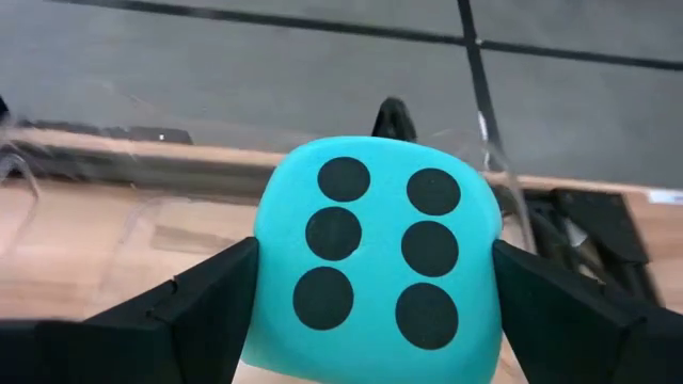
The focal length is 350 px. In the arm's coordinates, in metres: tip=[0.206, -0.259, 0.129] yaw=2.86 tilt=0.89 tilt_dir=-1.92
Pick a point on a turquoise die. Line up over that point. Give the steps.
Turquoise die: at (374, 268)
Going straight down, the gripper lands at: (374, 252)
Error right in the picture ~ -0.002 m
Error up in the picture ~ -0.008 m
Picture right, in the arm's axes = (cos(yaw), sin(yaw)) = (cos(2.86), sin(2.86)) = (-0.961, 0.278)
Picture up, in the arm's axes = (-sin(yaw), cos(yaw)) = (-0.278, -0.961)
Move = error right * picture right + error up * picture up = -0.002 * (-0.961, 0.278) + (-0.008) * (-0.278, -0.961) = (0.004, 0.007) m
Target = tip + move = (0.206, -0.259) + (0.004, 0.007) = (0.210, -0.252) m
Length of the move = sqrt(0.004**2 + 0.007**2) = 0.008 m
Lined up before moving (within 0.02 m)? 0.008 < 0.02, so yes
